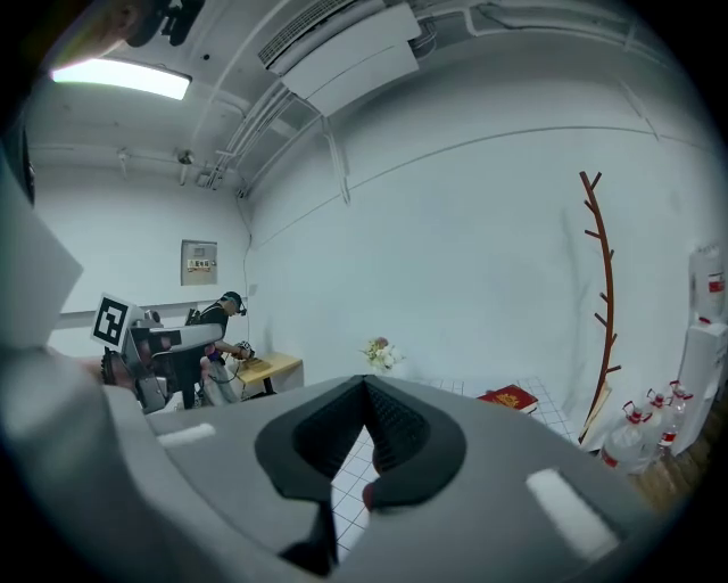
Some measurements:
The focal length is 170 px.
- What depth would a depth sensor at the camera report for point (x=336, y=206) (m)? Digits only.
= 1.280
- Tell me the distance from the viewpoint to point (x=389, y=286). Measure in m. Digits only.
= 1.062
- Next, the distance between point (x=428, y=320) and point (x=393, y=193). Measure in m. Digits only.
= 0.832
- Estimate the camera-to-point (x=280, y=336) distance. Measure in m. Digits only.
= 1.797
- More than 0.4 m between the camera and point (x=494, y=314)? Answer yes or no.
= yes
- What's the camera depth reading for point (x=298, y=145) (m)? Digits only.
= 1.519
